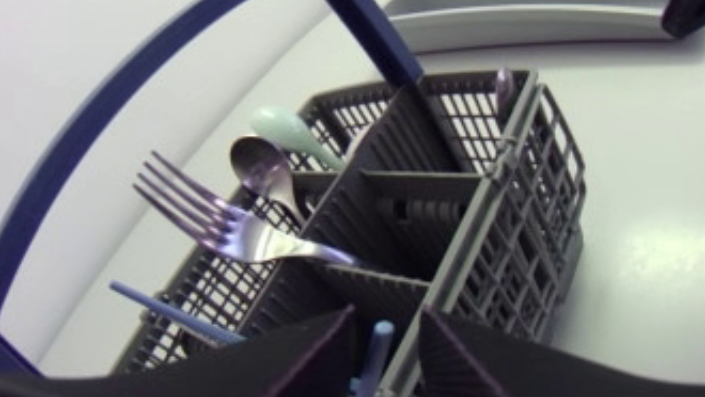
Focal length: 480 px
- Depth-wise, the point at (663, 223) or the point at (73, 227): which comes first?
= point at (663, 223)
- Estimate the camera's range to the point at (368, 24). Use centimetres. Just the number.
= 21.6
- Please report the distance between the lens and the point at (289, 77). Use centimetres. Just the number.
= 70.0
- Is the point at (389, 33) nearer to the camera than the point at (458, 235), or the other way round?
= point at (458, 235)
